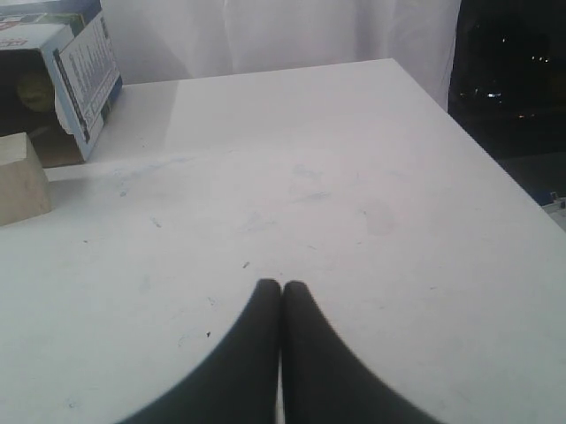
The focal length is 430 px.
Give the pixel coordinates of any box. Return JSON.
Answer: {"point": [84, 62]}
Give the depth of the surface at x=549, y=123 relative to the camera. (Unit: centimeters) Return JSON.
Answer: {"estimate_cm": 145.8}
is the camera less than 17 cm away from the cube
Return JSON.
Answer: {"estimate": false}
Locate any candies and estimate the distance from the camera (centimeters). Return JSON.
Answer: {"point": null, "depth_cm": null}
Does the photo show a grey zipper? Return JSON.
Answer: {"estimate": false}
